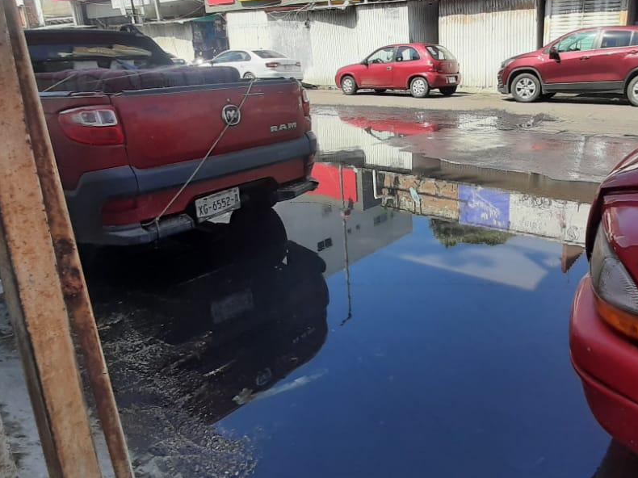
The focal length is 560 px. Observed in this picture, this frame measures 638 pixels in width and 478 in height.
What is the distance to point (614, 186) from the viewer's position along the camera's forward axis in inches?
68.4

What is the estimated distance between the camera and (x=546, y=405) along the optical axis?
2.37 meters

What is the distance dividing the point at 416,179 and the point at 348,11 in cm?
1539

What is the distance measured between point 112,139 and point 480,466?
266cm

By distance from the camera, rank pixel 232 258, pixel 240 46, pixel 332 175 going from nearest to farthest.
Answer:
pixel 232 258 < pixel 332 175 < pixel 240 46

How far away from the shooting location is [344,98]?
52.5 feet

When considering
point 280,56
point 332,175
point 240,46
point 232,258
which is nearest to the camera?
point 232,258

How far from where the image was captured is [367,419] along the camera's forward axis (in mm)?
2447

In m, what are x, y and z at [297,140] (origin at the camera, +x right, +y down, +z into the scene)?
(-0.14, -0.80, 4.48)

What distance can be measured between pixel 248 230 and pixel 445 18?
48.1 ft

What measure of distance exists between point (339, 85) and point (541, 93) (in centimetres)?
644

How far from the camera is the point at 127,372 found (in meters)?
3.16

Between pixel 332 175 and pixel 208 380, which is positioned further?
pixel 332 175

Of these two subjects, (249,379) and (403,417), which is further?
(249,379)

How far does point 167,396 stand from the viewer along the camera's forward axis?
288 centimetres

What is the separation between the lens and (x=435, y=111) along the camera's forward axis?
39.3 ft

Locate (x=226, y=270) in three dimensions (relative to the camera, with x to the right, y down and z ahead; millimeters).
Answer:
(-635, 214, 4269)

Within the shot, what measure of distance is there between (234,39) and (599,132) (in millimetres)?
19070

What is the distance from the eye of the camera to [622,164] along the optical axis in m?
2.04

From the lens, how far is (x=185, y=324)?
3554 mm

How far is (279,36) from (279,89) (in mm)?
19369

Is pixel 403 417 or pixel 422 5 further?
pixel 422 5

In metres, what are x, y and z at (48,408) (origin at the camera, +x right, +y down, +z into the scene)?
(-0.51, 0.33, 1.23)
